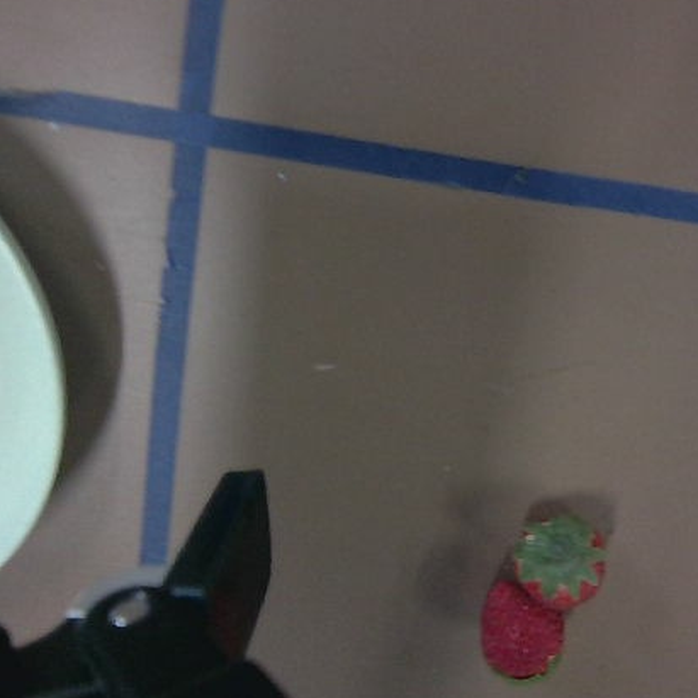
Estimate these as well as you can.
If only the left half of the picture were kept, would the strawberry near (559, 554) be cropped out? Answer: Yes.
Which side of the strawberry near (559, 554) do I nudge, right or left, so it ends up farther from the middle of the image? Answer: Left.
